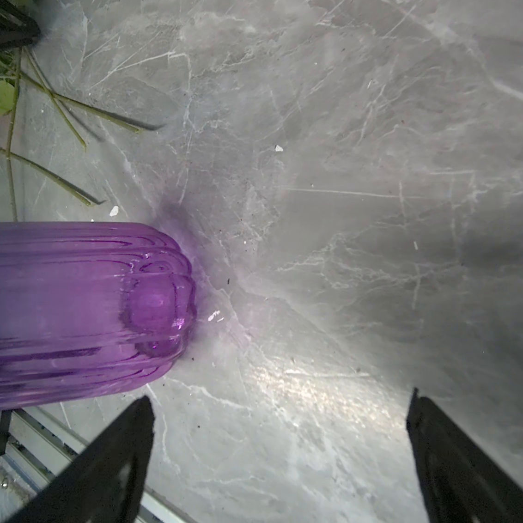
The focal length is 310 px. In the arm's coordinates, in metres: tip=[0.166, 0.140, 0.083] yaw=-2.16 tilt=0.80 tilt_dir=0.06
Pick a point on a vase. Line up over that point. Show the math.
Vase: pixel (97, 290)
Going straight down, the gripper lands at: (353, 365)
Gap right in the image ≈ -0.126 m
Gap up in the image ≈ 0.034 m
Image right, in the arm's axes = (cos(yaw), sin(yaw)) = (cos(-2.16), sin(-2.16)) = (-0.556, -0.831)
Image up, in the arm's axes = (-sin(yaw), cos(yaw)) = (0.831, -0.556)
Move = gap right × image right + gap up × image up = -0.126 × (-0.556, -0.831) + 0.034 × (0.831, -0.556) = (0.098, 0.086) m
New position = tip + move = (0.166, 0.140) + (0.098, 0.086) = (0.264, 0.226) m
Distance to move = √(0.098² + 0.086²) = 0.130 m
Lined up before moving (within 0.02 m)? 0.130 ≥ 0.02, so no
